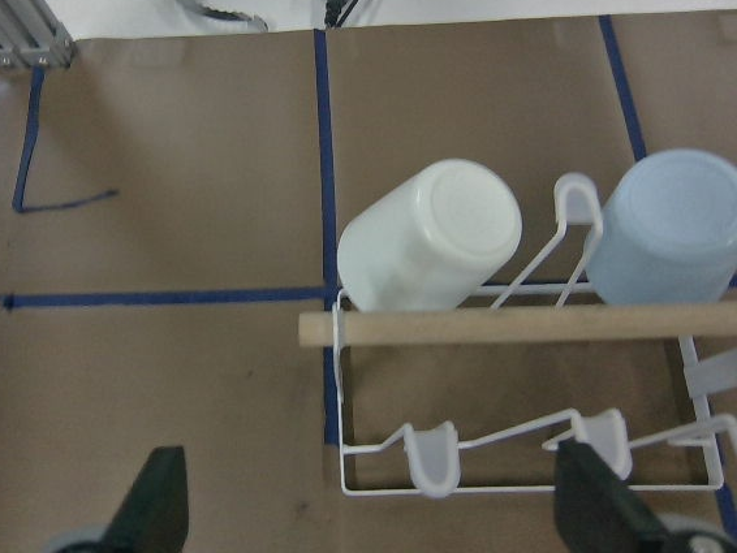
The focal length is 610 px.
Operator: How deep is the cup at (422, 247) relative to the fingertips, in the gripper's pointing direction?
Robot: approximately 11.7 centimetres
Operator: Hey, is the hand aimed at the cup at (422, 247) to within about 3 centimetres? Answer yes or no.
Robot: no
